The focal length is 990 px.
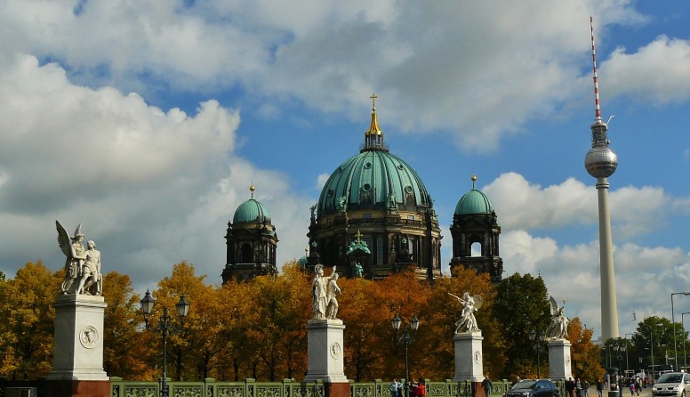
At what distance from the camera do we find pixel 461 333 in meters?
52.0

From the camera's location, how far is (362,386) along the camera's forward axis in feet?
145

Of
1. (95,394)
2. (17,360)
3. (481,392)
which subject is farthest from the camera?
(17,360)

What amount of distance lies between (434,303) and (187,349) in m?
20.6

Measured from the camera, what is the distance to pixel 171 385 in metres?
35.0

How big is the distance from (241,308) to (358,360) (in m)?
9.86

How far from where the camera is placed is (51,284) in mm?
65978

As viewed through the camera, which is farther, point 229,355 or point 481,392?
point 229,355

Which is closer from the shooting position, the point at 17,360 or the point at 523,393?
the point at 523,393

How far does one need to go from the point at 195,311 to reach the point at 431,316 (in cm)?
1926

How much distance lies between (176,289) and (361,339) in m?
14.6

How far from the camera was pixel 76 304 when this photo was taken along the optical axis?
31393mm

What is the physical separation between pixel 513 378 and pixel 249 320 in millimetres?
20808

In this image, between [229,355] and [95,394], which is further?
[229,355]

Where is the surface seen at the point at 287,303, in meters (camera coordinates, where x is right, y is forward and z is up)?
(-4.44, 76.52, -8.09)

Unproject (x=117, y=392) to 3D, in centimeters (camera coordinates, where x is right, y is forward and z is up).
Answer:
(-752, 3271, -643)

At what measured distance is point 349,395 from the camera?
42288 millimetres

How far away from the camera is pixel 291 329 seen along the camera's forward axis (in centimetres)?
7395

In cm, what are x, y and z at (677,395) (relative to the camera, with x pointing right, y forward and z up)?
(1878, 5585, -1114)

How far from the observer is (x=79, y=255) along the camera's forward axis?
32.2 metres

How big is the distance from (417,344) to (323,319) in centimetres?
3509

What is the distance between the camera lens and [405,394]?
4444 cm

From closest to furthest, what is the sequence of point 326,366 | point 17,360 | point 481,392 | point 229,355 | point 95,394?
point 95,394, point 326,366, point 481,392, point 17,360, point 229,355
